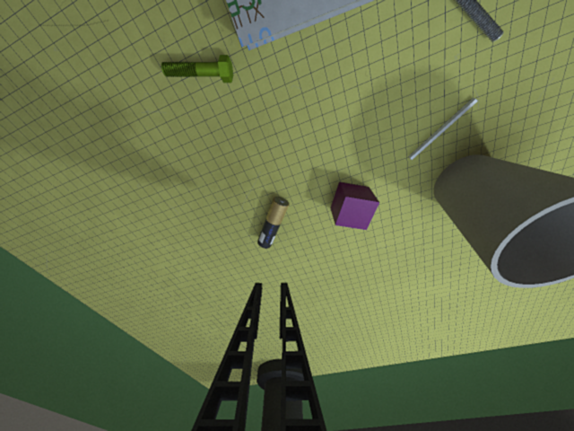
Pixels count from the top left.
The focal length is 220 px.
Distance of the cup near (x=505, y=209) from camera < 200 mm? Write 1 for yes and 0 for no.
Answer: 1
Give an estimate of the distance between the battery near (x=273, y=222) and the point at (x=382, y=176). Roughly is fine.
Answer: About 98 mm
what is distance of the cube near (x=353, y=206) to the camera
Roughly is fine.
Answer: About 163 mm
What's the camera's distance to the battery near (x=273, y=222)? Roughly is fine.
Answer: About 187 mm
